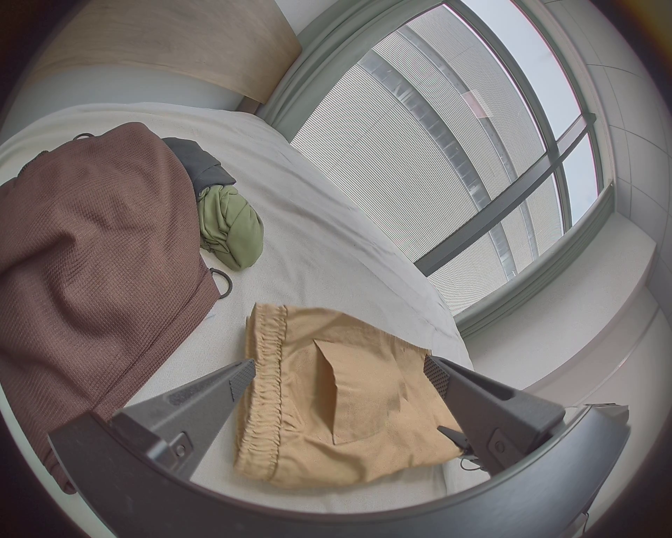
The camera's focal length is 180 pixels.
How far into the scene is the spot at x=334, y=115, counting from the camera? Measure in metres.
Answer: It's about 0.882 m away.
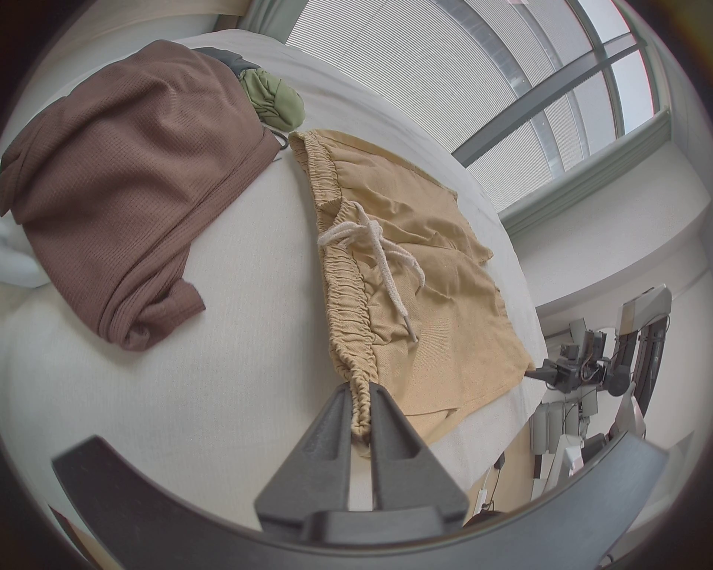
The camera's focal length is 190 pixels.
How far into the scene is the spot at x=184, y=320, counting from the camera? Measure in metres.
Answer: It's about 0.090 m away.
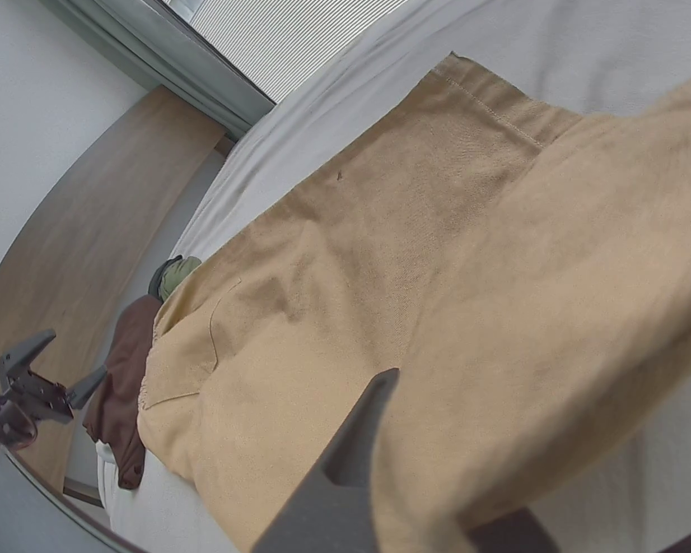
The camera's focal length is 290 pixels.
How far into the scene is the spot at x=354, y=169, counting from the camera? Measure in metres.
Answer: It's about 0.268 m away.
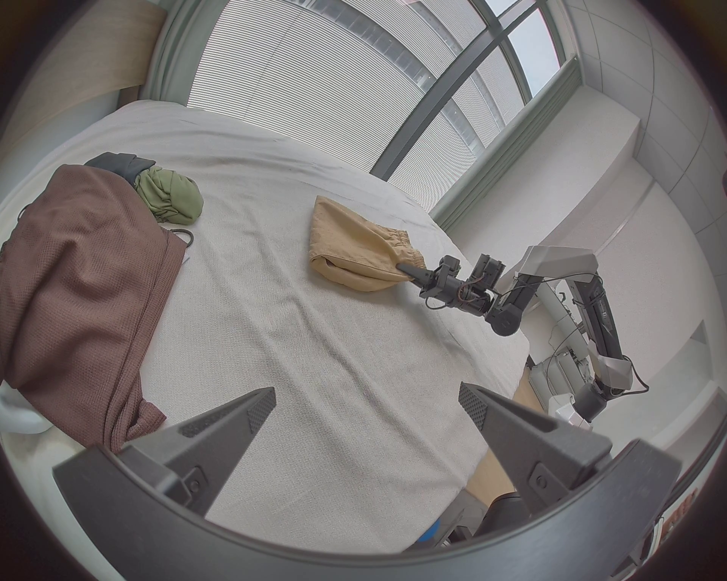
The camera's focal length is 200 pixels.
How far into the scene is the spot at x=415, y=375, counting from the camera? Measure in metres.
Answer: It's about 0.300 m away.
